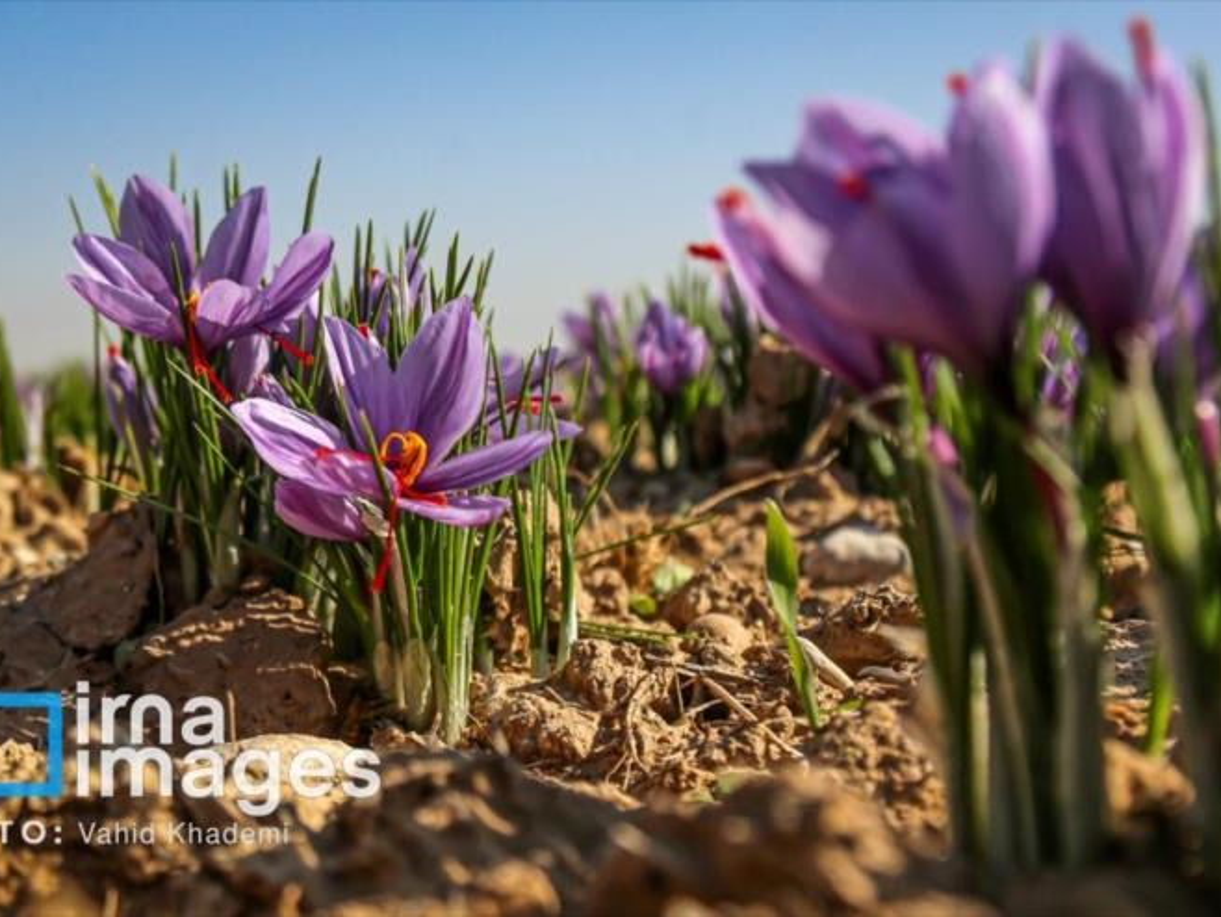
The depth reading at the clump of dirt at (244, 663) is 472 millimetres.
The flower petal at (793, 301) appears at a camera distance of 310 millimetres.
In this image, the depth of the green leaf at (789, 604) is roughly 431 millimetres.
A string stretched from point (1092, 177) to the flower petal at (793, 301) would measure 48 millimetres.
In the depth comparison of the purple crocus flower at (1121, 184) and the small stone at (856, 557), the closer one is the purple crocus flower.
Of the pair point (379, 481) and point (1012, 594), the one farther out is point (379, 481).
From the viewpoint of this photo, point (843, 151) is 295 millimetres away.
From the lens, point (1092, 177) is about 288 millimetres away.
